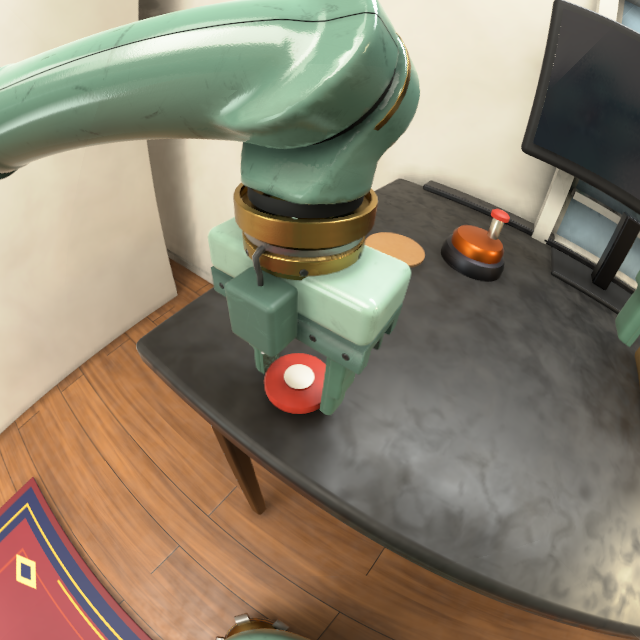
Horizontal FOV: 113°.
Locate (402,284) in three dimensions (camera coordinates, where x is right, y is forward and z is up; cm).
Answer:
(4.1, 15.6, 1.7)

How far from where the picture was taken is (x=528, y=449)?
9.56 inches

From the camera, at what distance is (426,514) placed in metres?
0.205

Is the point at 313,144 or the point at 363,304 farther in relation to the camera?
the point at 363,304

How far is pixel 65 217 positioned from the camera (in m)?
0.811

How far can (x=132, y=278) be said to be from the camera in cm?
118.0

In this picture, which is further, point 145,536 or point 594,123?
point 145,536

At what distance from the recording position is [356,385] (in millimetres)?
288

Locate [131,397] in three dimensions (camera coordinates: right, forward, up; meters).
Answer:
(-0.695, 1.040, -0.286)

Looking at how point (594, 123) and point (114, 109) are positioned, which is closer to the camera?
point (114, 109)

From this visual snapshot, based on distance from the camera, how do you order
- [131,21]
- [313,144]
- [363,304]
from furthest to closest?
[131,21] → [363,304] → [313,144]

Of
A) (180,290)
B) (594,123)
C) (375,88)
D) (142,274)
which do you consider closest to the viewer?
(375,88)

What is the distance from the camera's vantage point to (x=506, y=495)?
8.37 inches

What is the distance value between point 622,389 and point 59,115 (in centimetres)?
58.4

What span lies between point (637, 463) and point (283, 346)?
0.411 metres

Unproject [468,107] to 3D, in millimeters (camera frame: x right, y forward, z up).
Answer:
(313, 534, 447)

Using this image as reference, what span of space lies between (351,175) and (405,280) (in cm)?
6.3

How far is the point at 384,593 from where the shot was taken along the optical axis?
65.9 centimetres

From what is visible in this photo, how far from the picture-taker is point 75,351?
3.462 feet

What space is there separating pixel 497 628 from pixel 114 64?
1253mm

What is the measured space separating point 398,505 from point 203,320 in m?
0.258

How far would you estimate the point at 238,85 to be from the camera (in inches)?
3.43

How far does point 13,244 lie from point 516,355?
126.8 centimetres
